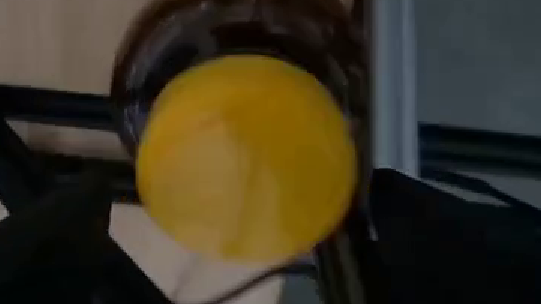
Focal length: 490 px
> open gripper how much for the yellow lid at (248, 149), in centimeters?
About 4.6 cm
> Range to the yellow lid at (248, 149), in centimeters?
About 9.6 cm
